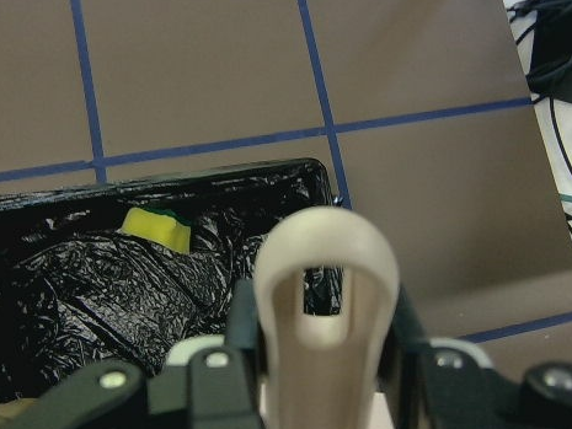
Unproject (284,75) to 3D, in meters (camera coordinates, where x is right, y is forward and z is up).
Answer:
(-0.001, 0.640, 0.158)

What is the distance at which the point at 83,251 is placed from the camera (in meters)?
0.539

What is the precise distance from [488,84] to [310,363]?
23.87 inches

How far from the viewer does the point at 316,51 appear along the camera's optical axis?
646 millimetres

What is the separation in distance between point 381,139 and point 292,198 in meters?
0.151

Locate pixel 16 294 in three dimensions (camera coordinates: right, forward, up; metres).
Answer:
(-0.247, 0.521, -0.073)

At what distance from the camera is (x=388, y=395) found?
0.439ft

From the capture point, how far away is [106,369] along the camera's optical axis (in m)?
0.103

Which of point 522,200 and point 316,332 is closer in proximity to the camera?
point 316,332

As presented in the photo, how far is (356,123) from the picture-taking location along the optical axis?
63.6 cm

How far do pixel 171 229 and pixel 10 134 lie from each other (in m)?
0.212

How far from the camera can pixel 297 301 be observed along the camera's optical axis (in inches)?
5.60

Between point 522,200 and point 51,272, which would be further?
point 522,200

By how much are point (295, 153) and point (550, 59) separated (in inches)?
14.50

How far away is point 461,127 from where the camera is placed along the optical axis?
656 mm

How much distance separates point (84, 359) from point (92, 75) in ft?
0.967

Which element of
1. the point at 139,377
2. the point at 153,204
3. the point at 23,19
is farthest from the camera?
the point at 23,19

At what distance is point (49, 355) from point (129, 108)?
0.262 metres

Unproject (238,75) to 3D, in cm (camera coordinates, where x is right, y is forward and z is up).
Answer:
(-5.4, 63.3, 15.6)

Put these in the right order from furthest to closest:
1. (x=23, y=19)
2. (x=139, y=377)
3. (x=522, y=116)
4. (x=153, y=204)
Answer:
(x=522, y=116)
(x=23, y=19)
(x=153, y=204)
(x=139, y=377)

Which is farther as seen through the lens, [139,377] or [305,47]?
[305,47]

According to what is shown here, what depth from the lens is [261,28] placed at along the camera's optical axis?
2.128 ft

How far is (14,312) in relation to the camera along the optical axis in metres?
0.517
